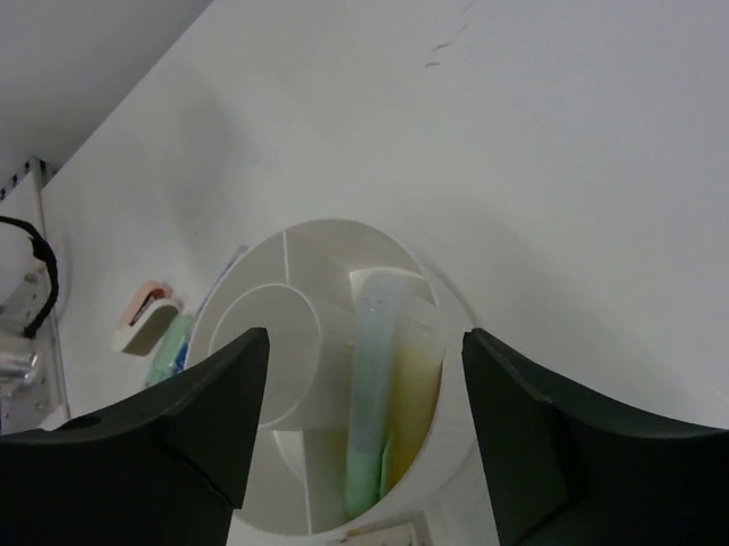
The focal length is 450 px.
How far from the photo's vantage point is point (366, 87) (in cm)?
38.1

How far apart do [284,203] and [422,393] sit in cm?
25.0

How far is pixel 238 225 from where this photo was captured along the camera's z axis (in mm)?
401

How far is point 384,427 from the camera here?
0.186m

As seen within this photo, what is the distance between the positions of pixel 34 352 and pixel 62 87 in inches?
15.92

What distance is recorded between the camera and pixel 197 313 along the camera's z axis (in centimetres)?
39.0

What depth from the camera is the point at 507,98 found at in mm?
310

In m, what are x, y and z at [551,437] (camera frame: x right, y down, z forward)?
(0.033, 0.030, 0.083)

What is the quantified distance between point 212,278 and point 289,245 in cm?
18.7

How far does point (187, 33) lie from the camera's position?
572 mm

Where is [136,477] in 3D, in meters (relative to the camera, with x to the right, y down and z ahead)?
(-0.036, 0.031, 0.068)

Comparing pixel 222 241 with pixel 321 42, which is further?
pixel 321 42

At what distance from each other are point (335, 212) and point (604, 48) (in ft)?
0.702

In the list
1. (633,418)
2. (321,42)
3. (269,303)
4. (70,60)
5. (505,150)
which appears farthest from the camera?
(70,60)

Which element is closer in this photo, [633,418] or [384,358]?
[633,418]

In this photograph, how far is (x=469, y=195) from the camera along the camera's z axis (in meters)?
0.300

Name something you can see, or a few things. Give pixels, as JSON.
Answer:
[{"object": "container", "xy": [456, 342]}]

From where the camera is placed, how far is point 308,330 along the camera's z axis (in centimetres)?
18.4
